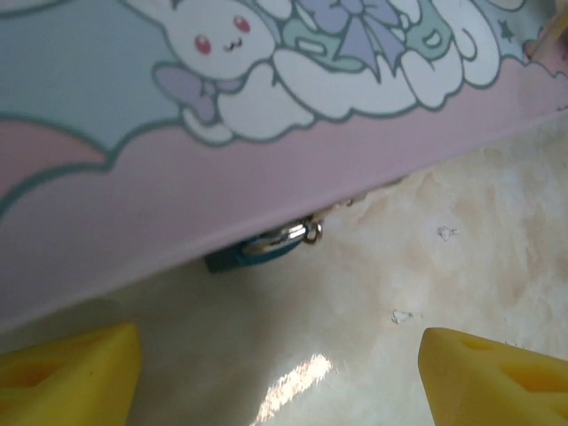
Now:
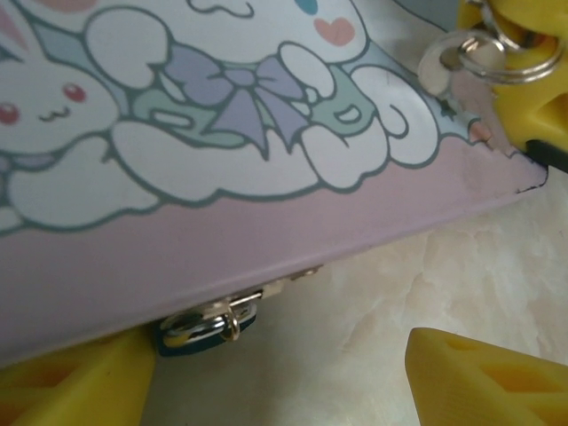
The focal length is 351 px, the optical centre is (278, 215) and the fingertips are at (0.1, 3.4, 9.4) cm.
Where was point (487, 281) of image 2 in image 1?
[490, 192]
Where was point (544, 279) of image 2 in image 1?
[541, 200]
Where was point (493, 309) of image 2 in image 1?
[491, 215]
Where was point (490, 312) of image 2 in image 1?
[488, 218]
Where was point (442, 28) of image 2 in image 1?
out of view
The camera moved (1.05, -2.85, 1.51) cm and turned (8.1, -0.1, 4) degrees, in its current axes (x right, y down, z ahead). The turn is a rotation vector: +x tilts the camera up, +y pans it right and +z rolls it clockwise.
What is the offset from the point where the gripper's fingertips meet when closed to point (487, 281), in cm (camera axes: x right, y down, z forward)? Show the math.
Same point in image 1: (490, 192)
Lens distortion: small
Without the rotation = (490, 192) rotated by (-8.1, 0.1, -4) degrees = (490, 227)
Shift in y = 227 - 281 = -54 px
Pixels from centre = 227 - 215 = 12 px
Depth = (focal length * move down - pixels from centre * move ahead) / shift = (351 * (-2.85) - 12 * 1.51) / (-54) = (-1000.35 - 18.12) / (-54) = -1018.47 / (-54) = 18.9 cm
Right of the camera: about 11.5 cm
Down from the camera: about 3.6 cm
From the fingertips = (right, down, depth) - fingertips = (11.5, 3.6, 18.9) - (0.1, 3.4, 9.4) = (11.4, 0.2, 9.5) cm
Is that point where the fingertips would close? no
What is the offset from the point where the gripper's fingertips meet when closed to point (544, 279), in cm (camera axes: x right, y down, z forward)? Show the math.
Same point in image 1: (541, 200)
Lens distortion: small
Without the rotation = (541, 200) rotated by (-8.1, 0.1, -4) degrees = (542, 231)
Shift in y = 231 - 279 = -48 px
Pixels from centre = 231 - 215 = 16 px
Depth = (focal length * move down - pixels from centre * move ahead) / shift = (351 * (-2.85) - 16 * 1.51) / (-48) = (-1000.35 - 24.16) / (-48) = -1024.51 / (-48) = 21.3 cm
Right of the camera: about 16.5 cm
Down from the camera: about 3.9 cm
From the fingertips = (right, down, depth) - fingertips = (16.5, 3.9, 21.3) - (0.1, 3.4, 9.4) = (16.4, 0.5, 11.9) cm
Is that point where the fingertips would close? no
